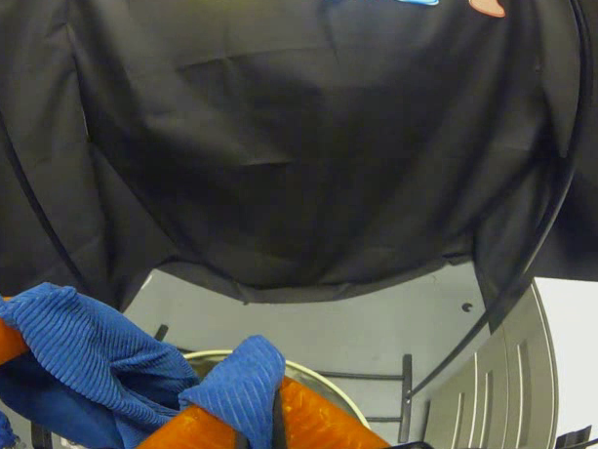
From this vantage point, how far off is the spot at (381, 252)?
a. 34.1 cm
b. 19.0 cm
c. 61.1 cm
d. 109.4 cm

d

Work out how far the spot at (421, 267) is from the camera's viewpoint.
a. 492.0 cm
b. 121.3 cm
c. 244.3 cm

b

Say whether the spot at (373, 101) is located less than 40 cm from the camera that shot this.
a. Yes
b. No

b

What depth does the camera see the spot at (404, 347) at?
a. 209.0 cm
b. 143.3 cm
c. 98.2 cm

c

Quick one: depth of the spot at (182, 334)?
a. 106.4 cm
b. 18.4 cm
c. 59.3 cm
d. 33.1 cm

a

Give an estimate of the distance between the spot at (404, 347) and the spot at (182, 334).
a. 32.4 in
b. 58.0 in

a

